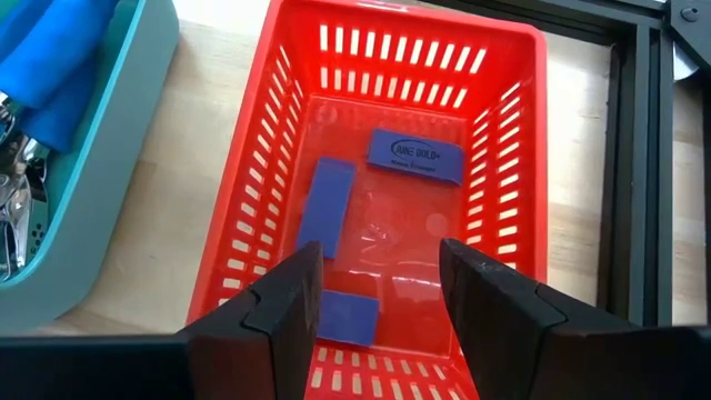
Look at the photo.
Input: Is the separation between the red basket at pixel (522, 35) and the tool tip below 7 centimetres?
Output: nope
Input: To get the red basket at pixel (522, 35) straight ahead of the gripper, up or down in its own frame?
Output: up
